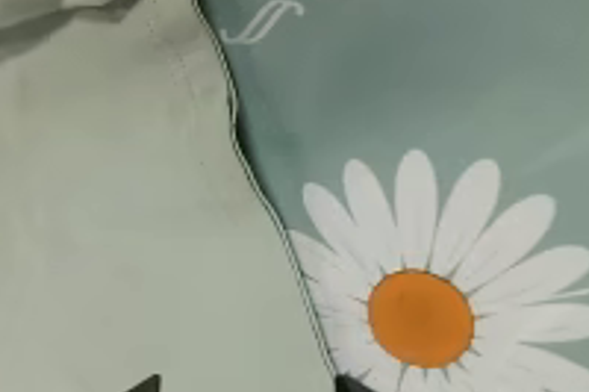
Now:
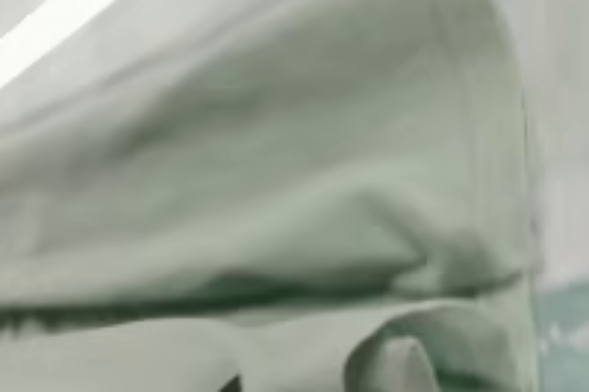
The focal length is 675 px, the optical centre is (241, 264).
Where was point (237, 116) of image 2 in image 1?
out of view
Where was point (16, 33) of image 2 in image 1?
out of view
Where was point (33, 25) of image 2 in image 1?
out of view
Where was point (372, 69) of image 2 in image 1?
out of view
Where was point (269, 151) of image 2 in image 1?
out of view
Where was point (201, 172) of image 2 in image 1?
out of view
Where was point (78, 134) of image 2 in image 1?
out of view
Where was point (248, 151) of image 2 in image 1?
out of view
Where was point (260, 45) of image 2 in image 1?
out of view
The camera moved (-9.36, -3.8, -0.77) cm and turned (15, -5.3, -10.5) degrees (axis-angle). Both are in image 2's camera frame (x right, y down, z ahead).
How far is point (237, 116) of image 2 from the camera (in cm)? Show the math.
Match in image 1: out of view, so can't triangulate
Estimated depth ~ 33.2 cm
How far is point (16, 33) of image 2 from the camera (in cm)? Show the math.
Match in image 1: out of view, so can't triangulate
Estimated depth ~ 43.8 cm
